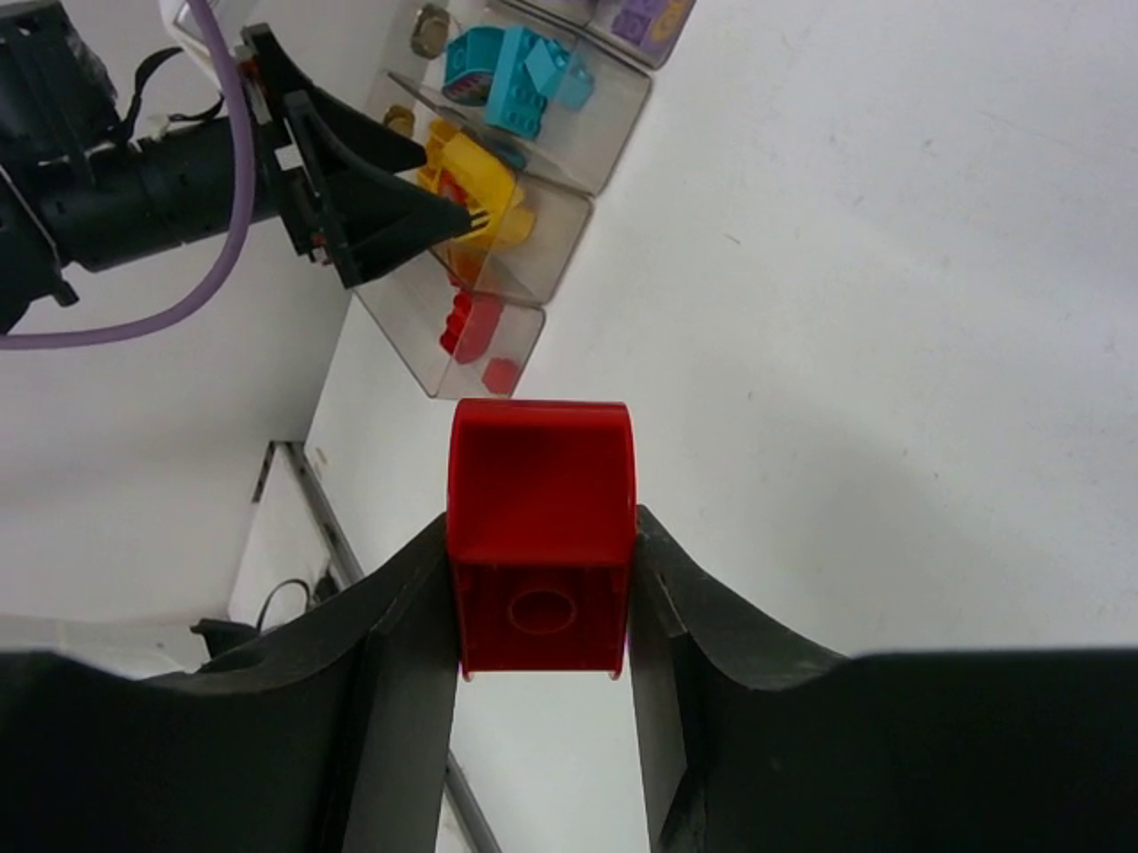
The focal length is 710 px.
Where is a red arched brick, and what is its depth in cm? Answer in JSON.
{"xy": [539, 516], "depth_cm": 12.1}
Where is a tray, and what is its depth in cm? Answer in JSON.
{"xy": [587, 160], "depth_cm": 43.5}
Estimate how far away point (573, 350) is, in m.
0.45
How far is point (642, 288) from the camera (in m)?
0.41
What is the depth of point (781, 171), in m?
0.34
